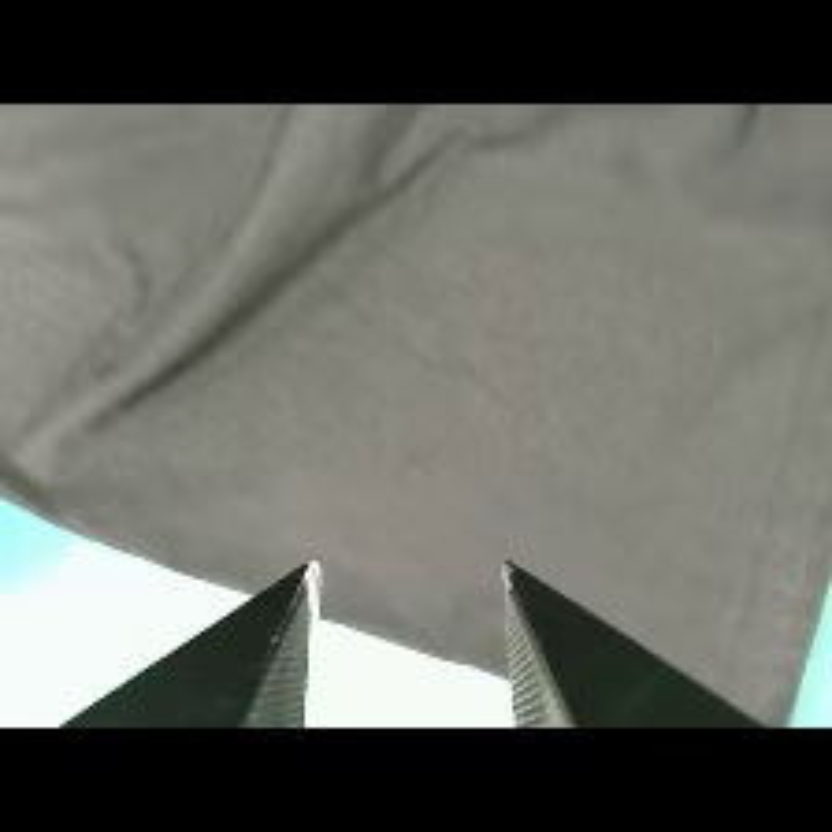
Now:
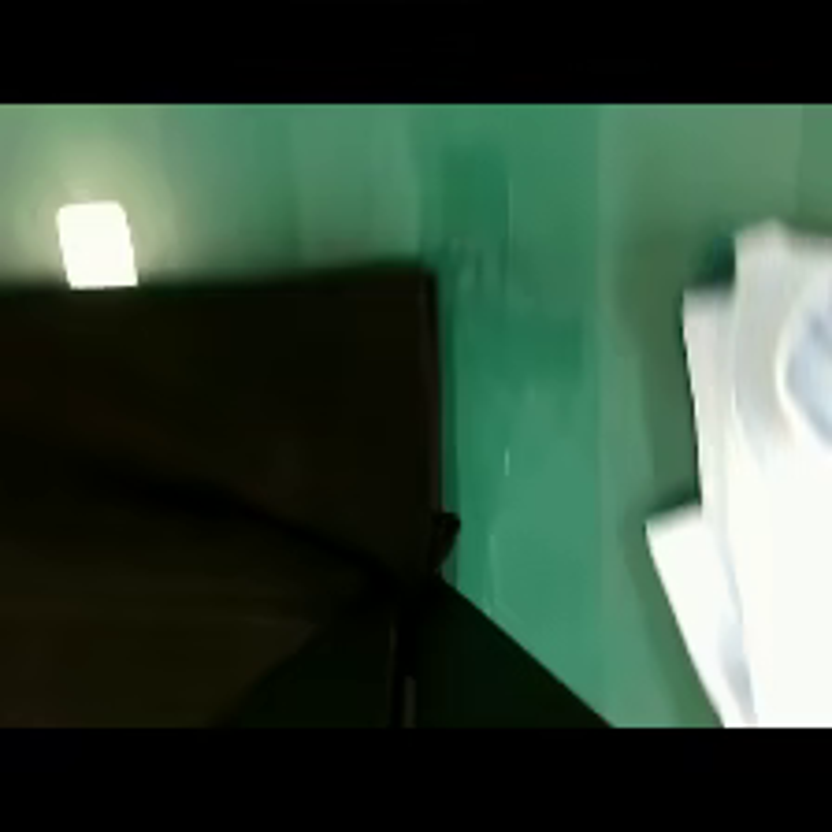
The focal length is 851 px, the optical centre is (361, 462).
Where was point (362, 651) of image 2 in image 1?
on the gripper
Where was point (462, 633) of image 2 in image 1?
on the gripper
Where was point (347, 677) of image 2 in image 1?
on the gripper
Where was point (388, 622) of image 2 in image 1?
on the gripper
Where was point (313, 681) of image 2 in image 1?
on the gripper
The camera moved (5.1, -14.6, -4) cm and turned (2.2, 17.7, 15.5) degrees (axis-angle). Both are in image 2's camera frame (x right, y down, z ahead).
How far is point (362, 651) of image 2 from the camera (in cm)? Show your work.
Match in image 1: it moves with the camera, so can't triangulate
Estimated depth: about 12.5 cm
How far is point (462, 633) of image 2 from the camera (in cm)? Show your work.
Match in image 1: it moves with the camera, so can't triangulate
Estimated depth: about 13.2 cm
